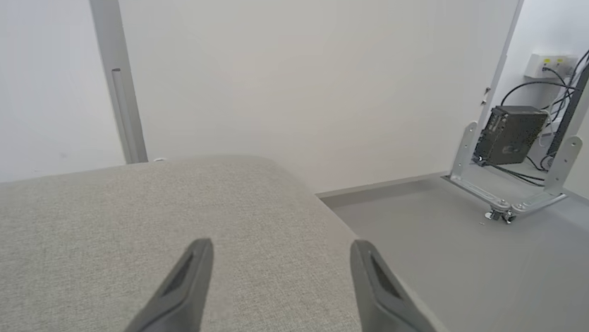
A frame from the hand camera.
<question>From point 494,233, how far is point 265,75 (millimeters)?</question>
<answer>758 mm</answer>
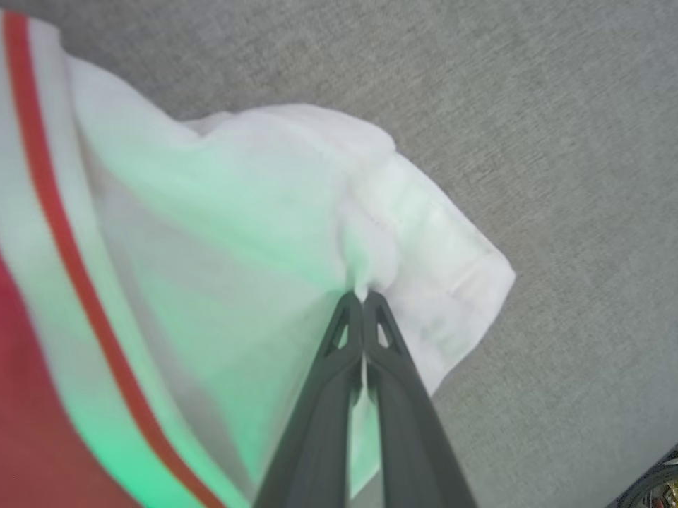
<question>From point 30,210, how far is point 239,99 (millimeters)?</question>
<answer>55 mm</answer>
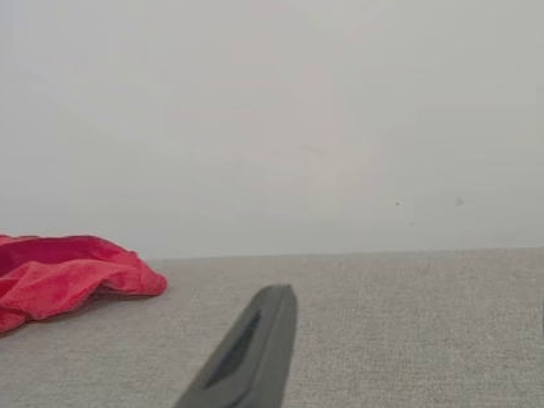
<question>From point 107,111, how far is point 461,230 (millimeters)?</question>
<answer>373 mm</answer>
